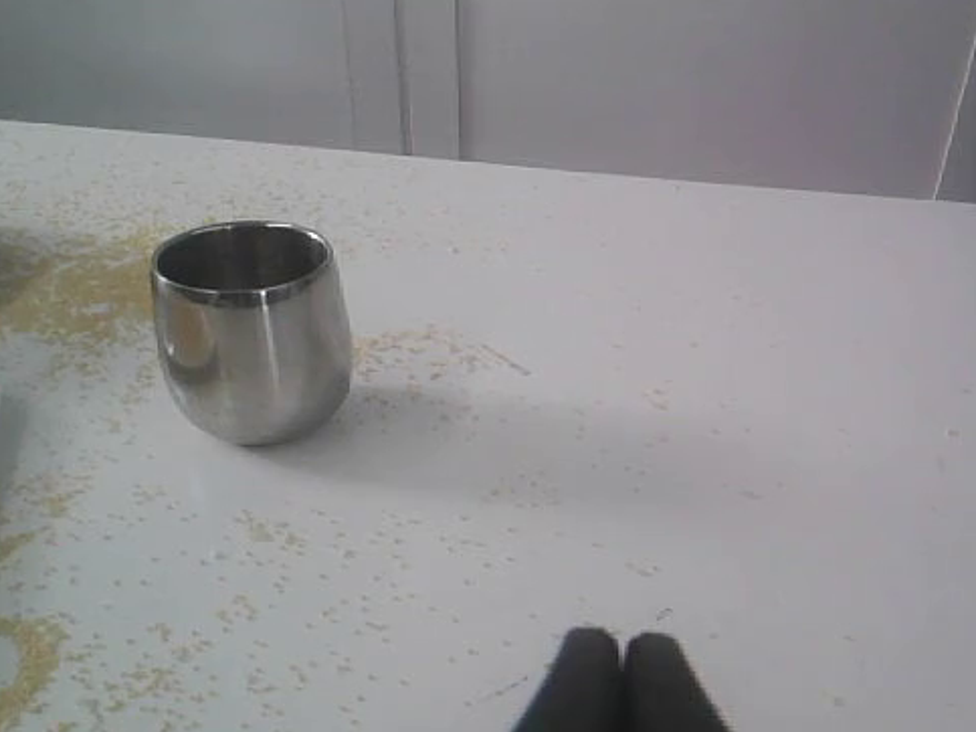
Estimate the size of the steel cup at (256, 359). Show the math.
Actual span: about 9.7 cm
Edge pixels: (235, 221), (270, 444)
Span in the image = sqrt((270 - 235)^2 + (444 - 221)^2) = 226 px
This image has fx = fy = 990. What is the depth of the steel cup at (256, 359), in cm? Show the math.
Distance = focal length * actual span / span in the image = 990 * 9.7 / 226 = 42.5 cm
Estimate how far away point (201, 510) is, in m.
0.402
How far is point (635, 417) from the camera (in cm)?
46.6
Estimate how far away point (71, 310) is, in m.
0.525
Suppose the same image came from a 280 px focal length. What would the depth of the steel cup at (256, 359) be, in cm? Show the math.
Distance = focal length * actual span / span in the image = 280 * 9.7 / 226 = 12.0 cm
